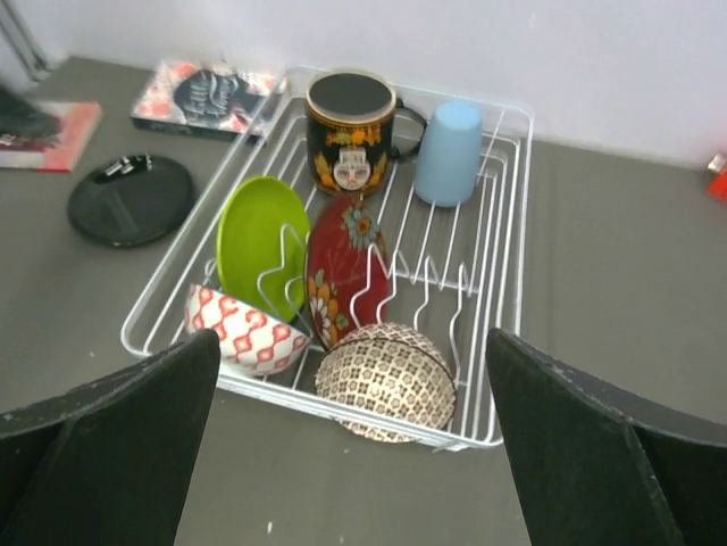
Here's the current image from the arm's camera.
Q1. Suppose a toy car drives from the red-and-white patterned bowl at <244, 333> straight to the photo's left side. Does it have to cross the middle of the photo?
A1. No

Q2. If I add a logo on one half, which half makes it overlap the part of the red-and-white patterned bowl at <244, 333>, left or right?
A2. Left

